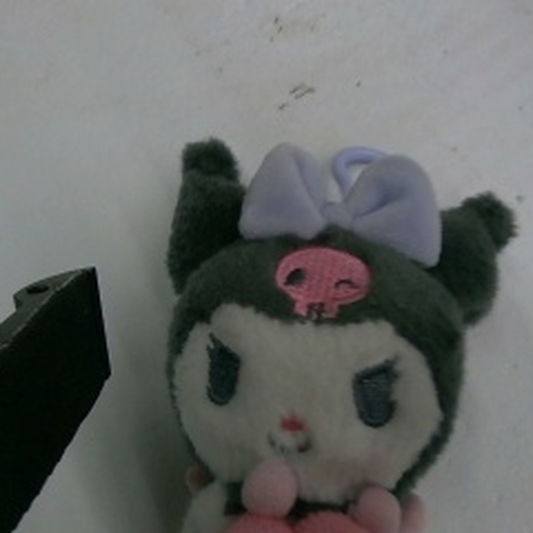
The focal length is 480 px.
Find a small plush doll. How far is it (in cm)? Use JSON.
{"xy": [336, 289], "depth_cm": 9.3}
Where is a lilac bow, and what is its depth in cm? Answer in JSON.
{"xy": [387, 212], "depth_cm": 10.6}
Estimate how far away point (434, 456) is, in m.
0.092
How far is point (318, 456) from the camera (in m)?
0.087
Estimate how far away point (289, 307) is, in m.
0.091
